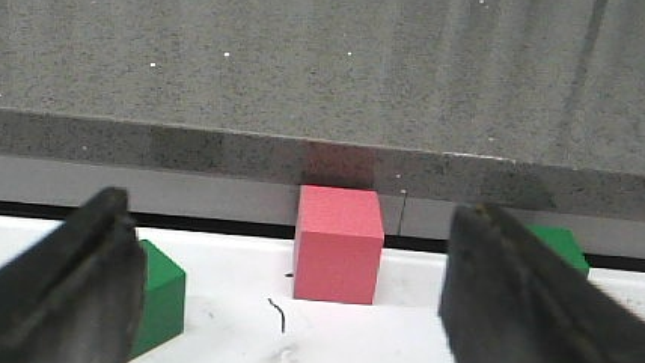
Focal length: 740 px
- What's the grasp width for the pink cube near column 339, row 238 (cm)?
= 6.0
